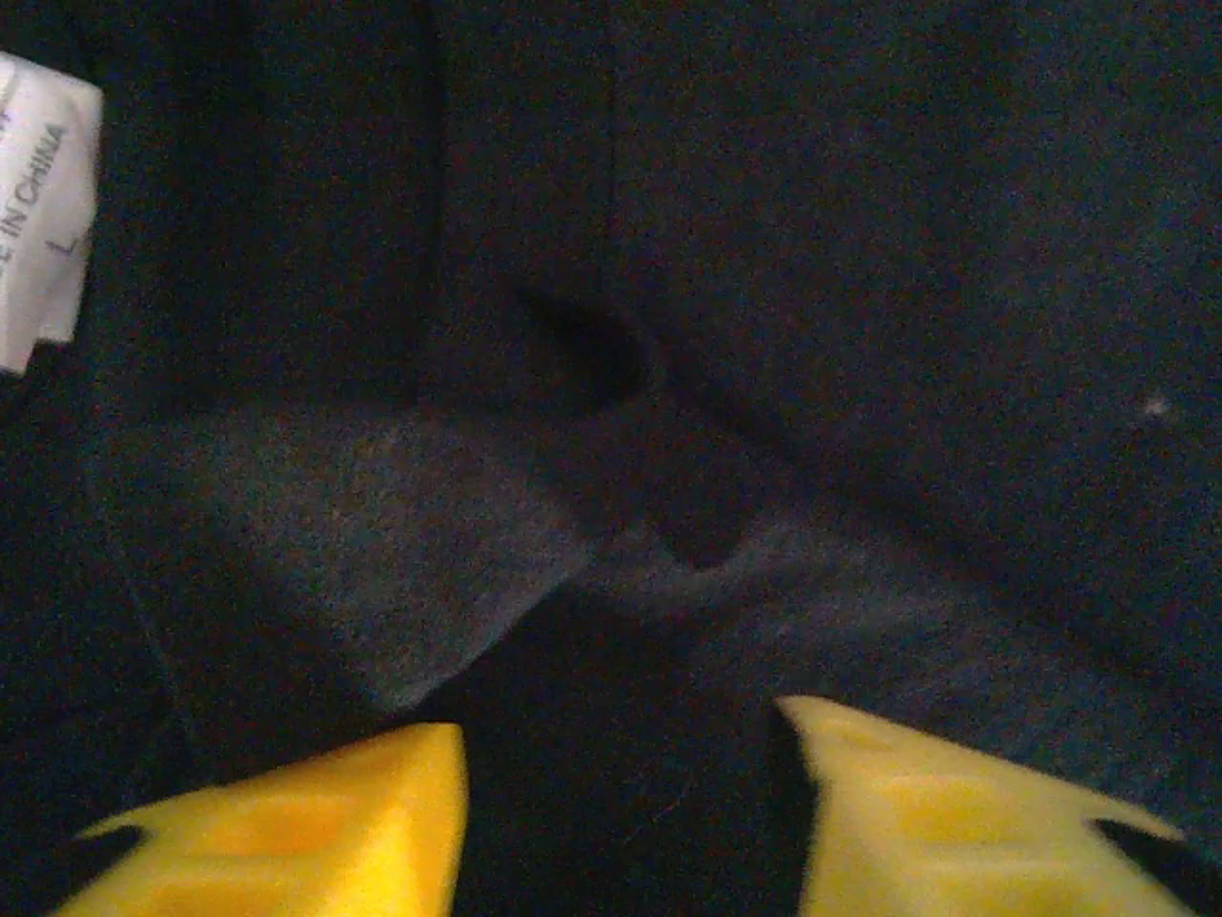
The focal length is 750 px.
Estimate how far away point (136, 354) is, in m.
0.09
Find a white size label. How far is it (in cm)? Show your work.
Position in the image: (39, 213)
Opposite edges: (51, 71), (51, 342)
Span in pixels = 342 - 71 = 271 px
Actual span ≈ 3.0 cm
Depth = focal length × actual span / span in pixels = 750 × 3.0 / 271 = 8.3 cm
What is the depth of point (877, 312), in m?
0.11
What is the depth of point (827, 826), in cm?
7.3
